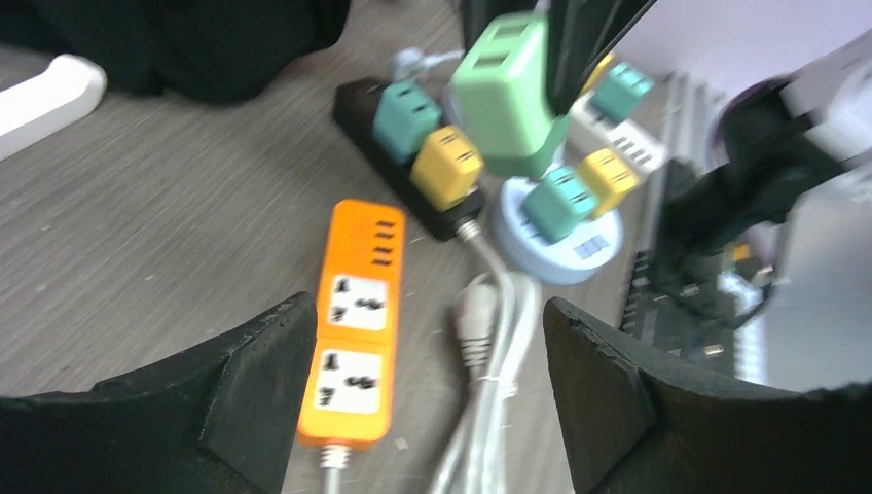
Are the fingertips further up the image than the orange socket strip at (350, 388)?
yes
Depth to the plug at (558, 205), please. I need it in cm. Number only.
32.0
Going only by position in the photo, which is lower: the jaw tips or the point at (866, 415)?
the point at (866, 415)
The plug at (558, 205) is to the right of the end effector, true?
yes
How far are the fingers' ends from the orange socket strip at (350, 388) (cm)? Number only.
12.3
